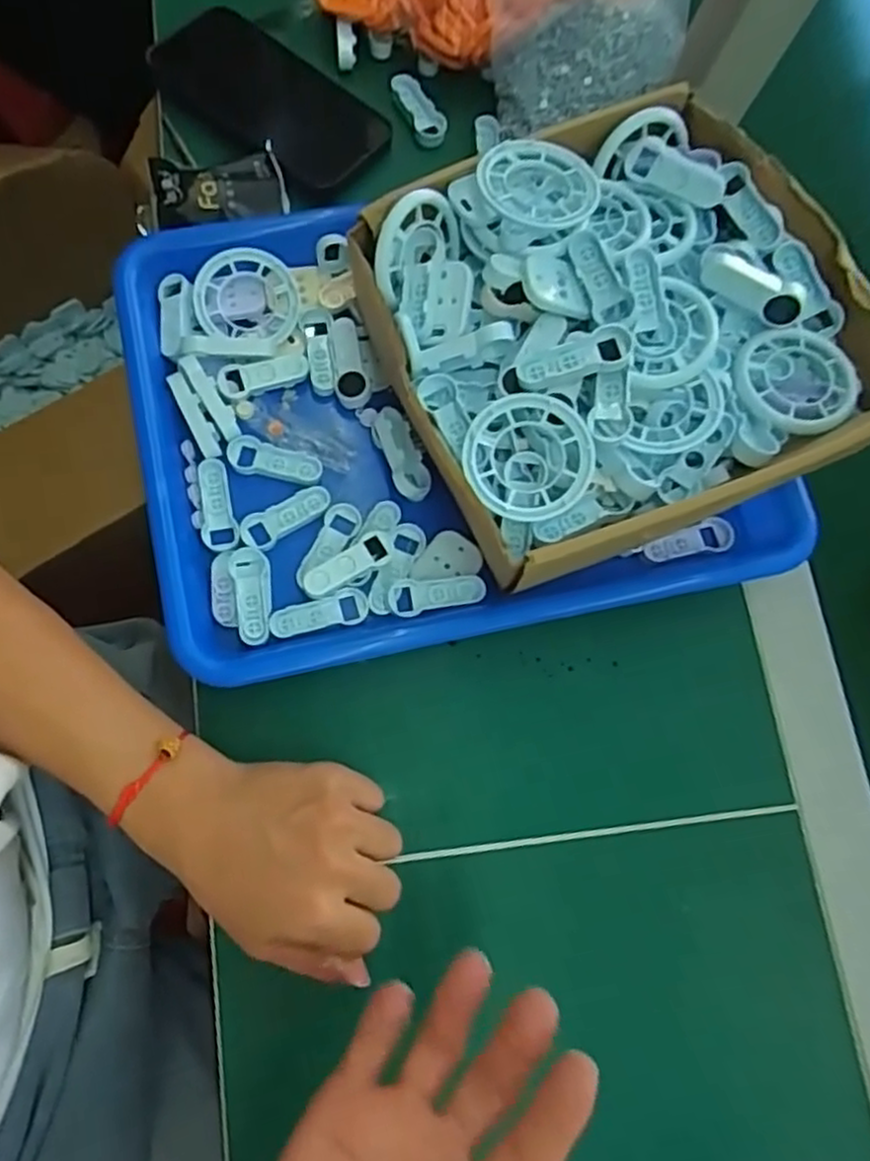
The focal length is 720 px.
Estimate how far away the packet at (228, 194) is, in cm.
40.6
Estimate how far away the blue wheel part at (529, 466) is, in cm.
32.6
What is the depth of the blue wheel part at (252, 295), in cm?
40.3
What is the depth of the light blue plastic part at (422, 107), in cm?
45.2
